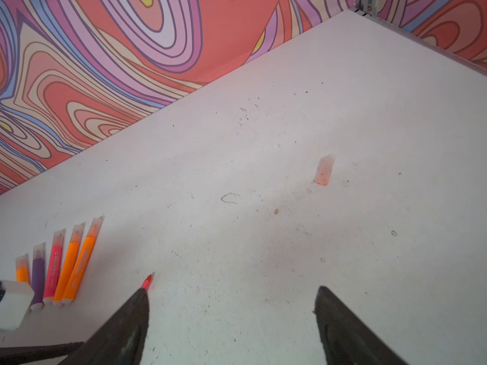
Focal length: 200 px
Q1. If the camera had to face away from the pen cap at pixel (x=79, y=228), which way would it rotate, right or left?
A1. right

Q2. If horizontal pixel positions are counted from the image's left edge, is the pink pen at pixel (x=52, y=276)'s value smaller or larger than the gripper's?
A2. smaller

